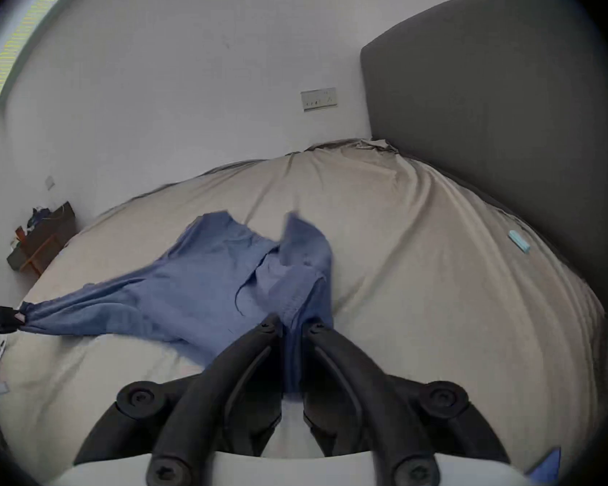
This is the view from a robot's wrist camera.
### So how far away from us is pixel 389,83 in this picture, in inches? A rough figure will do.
24 in

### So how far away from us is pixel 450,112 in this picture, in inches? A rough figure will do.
15 in

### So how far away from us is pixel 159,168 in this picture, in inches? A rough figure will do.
37 in

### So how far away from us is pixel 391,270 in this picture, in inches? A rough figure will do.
11 in

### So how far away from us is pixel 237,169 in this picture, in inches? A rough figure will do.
36 in

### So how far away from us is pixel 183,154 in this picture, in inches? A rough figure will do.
36 in

